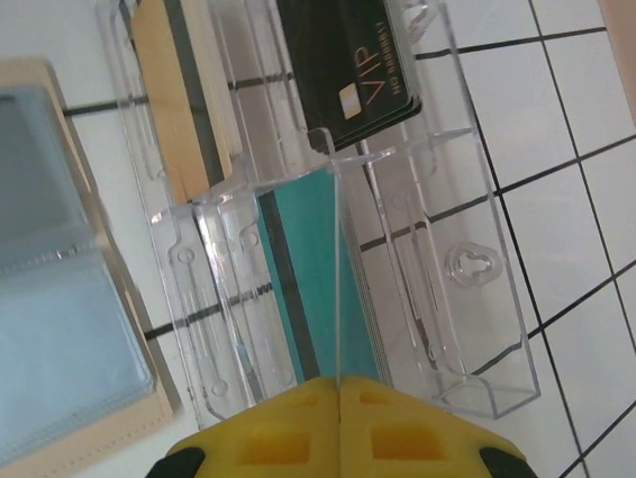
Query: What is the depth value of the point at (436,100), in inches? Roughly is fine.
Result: roughly 11 inches
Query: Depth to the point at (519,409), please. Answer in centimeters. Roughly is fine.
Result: roughly 29 centimeters
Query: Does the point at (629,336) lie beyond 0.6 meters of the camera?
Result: no
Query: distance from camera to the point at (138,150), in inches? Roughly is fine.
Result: roughly 8 inches
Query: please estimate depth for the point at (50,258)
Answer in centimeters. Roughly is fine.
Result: roughly 18 centimeters
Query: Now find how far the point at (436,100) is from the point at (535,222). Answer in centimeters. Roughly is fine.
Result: roughly 12 centimeters
